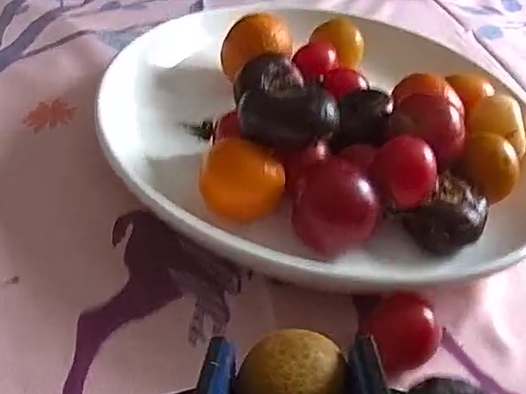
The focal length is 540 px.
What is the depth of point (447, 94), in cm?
28.2
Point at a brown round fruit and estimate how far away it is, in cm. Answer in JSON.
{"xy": [289, 390], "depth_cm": 11.0}
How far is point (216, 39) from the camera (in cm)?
34.3
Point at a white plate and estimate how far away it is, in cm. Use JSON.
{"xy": [167, 81], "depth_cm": 30.6}
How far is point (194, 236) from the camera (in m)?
0.201
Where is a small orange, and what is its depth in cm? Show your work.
Position in the image: (255, 33)
Opposite edges: (220, 56), (286, 27)
Size in the image = √((286 - 220)² + (56 - 27)²) = 72 px
Actual size ≈ 4.3 cm
Distance from the camera = focal length × actual size / size in the image = 540 × 4.3 / 72 = 32.2 cm
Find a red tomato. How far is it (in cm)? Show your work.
Position in the image: (401, 326)
Opposite edges: (384, 297), (422, 364)
Size in the image = √((422 - 384)² + (364 - 297)²) = 77 px
Actual size ≈ 3.0 cm
Distance from the camera = focal length × actual size / size in the image = 540 × 3.0 / 77 = 21.0 cm
